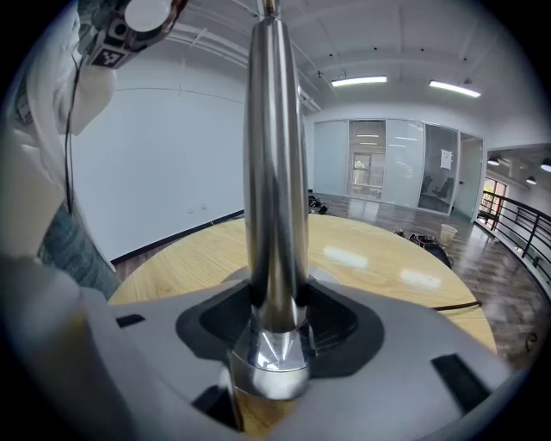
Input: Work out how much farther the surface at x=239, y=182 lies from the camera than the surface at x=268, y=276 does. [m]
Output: 2.38
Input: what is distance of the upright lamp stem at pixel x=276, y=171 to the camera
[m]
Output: 0.06
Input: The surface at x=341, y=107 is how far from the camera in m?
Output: 3.00
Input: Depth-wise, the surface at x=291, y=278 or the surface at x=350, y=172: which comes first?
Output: surface at x=291, y=278
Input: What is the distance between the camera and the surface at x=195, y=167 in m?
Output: 1.75
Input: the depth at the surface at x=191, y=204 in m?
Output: 1.83
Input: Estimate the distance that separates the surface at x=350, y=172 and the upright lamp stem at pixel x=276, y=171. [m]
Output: 4.43
